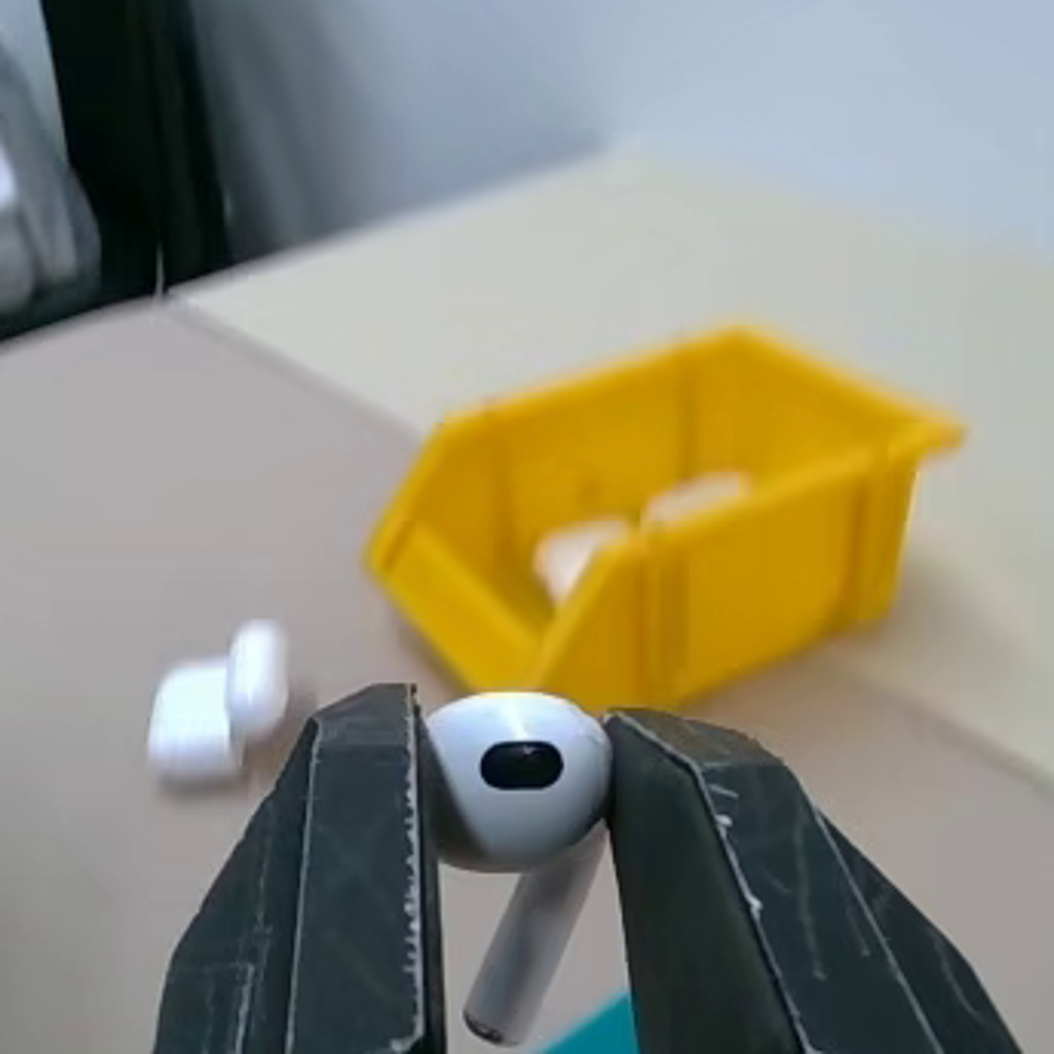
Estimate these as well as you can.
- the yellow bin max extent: 0.188 m
